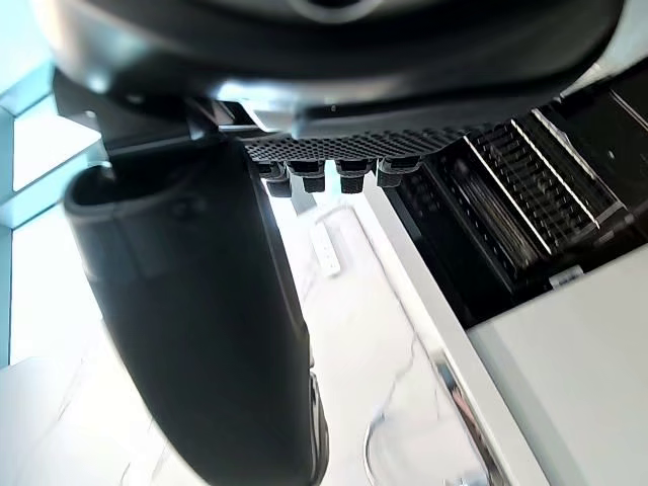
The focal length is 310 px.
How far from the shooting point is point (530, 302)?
52.6 cm

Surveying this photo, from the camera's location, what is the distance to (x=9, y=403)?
1163mm

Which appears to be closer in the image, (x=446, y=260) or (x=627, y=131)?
(x=627, y=131)

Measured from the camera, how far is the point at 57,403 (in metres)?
1.12

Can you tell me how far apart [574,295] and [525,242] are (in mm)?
115

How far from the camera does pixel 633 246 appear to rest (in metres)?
0.52

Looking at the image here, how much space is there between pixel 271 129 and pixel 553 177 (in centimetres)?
69.4

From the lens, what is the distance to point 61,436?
108.3cm

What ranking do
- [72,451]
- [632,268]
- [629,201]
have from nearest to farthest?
[629,201] → [632,268] → [72,451]

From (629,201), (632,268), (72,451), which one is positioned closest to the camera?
(629,201)

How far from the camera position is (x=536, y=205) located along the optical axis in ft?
1.93

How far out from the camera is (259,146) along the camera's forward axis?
3.34 inches

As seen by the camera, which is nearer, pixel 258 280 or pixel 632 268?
pixel 258 280

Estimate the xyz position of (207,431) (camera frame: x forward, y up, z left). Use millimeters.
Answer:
(60, -37, 24)

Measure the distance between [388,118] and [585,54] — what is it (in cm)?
3.3

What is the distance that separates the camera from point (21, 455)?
1.08 m

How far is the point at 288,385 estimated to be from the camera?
2.58 inches

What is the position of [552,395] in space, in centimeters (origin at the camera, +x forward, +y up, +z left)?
(47.1, -23.1, -34.2)

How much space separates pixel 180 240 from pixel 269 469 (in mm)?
55

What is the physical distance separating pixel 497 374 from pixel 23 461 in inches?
63.97

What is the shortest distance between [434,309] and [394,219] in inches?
7.18

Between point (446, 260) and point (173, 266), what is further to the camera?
point (446, 260)

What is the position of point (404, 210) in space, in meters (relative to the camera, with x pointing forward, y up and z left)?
(0.629, 0.073, -0.152)
